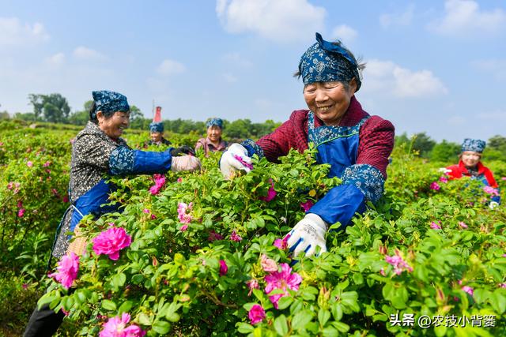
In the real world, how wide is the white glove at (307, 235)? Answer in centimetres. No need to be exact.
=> I'd say 11 cm.
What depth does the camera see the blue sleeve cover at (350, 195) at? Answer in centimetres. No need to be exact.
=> Approximately 131 cm.
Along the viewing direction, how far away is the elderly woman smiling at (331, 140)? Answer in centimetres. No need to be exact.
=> The depth is 158 cm.
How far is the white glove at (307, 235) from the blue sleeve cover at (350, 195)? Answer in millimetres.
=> Straight line: 213 mm.
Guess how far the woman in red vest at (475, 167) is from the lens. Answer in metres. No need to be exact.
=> Looks like 4.06 m.
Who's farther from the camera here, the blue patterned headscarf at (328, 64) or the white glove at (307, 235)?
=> The blue patterned headscarf is the farther one.
